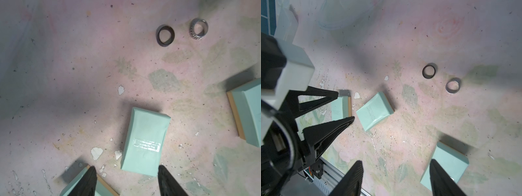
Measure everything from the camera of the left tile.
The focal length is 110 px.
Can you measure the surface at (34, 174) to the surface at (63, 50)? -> It comes to 183 mm.
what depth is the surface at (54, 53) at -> Roughly 152 mm from the viewpoint.
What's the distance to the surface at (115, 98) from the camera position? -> I'd estimate 162 mm.
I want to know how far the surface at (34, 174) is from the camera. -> It's roughly 160 mm from the lens.
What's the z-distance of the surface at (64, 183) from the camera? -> Somewhere near 164 mm.
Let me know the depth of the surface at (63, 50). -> It's roughly 152 mm from the lens.
